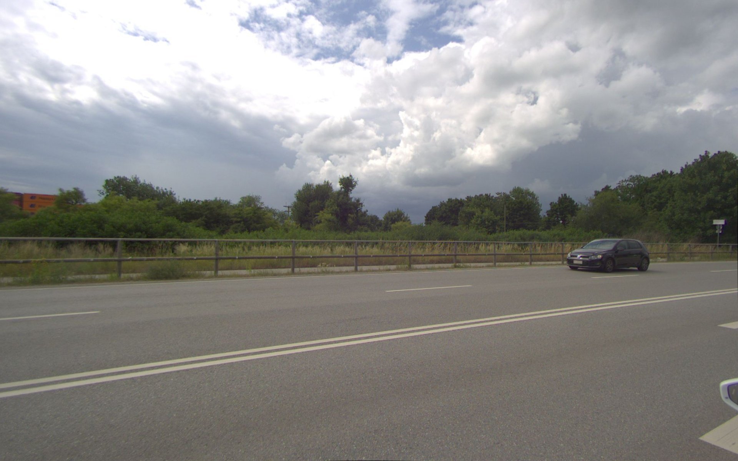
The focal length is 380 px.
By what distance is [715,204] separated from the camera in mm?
38281

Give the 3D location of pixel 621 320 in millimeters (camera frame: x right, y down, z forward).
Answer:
(4362, 1466, 6605)

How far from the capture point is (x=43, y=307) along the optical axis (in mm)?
6693

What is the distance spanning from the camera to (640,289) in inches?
413

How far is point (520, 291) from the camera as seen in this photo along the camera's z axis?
9.72 meters

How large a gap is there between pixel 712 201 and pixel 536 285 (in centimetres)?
3884

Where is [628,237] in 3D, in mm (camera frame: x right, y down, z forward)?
(23781, 370, 35112)

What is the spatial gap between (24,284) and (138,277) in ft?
7.70

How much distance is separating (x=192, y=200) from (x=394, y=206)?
4213cm

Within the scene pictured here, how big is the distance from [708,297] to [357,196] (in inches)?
1345

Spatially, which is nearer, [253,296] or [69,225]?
[253,296]

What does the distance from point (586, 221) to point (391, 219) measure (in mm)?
35959

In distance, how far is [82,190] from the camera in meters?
36.2

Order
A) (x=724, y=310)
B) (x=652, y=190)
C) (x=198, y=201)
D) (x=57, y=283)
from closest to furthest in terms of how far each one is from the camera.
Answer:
(x=724, y=310) → (x=57, y=283) → (x=198, y=201) → (x=652, y=190)

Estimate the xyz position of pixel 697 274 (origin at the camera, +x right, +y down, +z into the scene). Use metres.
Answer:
(12.58, 1.54, 14.63)

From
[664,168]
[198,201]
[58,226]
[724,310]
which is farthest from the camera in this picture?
[664,168]

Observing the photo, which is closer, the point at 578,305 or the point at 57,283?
the point at 578,305

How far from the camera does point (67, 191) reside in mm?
34875

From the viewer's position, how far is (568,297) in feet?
29.1

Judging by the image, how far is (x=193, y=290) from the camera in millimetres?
8862

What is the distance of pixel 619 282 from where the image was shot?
11.9 meters

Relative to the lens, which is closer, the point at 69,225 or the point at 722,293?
the point at 722,293

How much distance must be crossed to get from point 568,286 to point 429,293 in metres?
4.46
